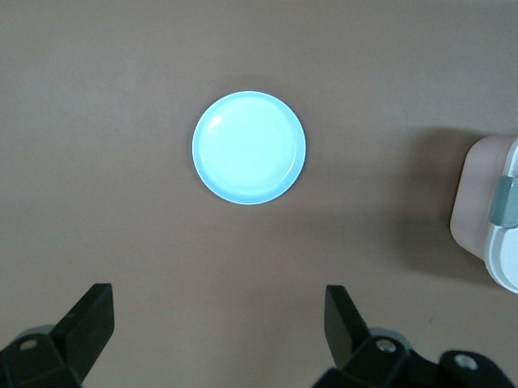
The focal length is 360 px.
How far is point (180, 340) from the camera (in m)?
0.644
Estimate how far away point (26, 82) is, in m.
0.597
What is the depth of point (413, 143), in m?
0.606
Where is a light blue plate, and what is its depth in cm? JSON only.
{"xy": [250, 146], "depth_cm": 60.3}
